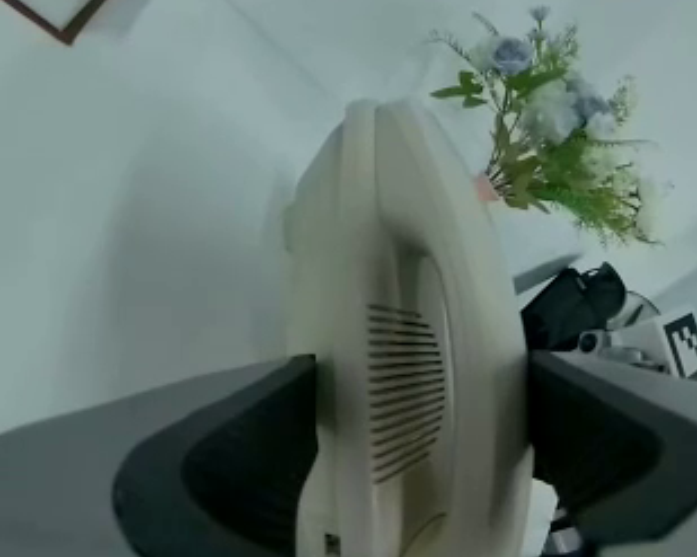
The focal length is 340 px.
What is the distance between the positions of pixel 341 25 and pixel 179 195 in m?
0.305

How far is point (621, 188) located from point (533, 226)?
29.90 inches

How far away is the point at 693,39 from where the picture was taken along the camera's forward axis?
0.349 m

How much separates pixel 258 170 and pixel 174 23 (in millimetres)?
140

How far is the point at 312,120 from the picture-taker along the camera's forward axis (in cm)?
36.0

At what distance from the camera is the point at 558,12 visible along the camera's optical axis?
32.4 centimetres

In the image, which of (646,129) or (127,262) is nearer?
(127,262)

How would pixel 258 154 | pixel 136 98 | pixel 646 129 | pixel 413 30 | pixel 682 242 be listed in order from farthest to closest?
pixel 682 242, pixel 646 129, pixel 413 30, pixel 258 154, pixel 136 98

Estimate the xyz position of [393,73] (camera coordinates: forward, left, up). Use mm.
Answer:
(410, -54, 282)

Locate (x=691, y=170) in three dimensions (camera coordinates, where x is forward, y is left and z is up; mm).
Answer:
(876, -1339, 344)

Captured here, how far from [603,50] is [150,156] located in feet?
2.180

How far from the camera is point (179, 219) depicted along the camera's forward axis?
181 millimetres

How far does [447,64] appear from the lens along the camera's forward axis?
40.2cm

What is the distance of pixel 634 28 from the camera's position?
0.340 metres

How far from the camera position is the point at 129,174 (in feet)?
0.526

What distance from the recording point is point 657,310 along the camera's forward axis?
1.488 metres

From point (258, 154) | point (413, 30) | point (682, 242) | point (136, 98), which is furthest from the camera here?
point (682, 242)

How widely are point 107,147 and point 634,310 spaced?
2.111 m

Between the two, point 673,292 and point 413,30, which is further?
point 673,292

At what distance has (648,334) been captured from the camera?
185 millimetres

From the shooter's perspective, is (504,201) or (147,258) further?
(504,201)

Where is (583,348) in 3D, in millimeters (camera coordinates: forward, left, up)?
(244, -186, -68)

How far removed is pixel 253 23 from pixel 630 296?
2.052 meters
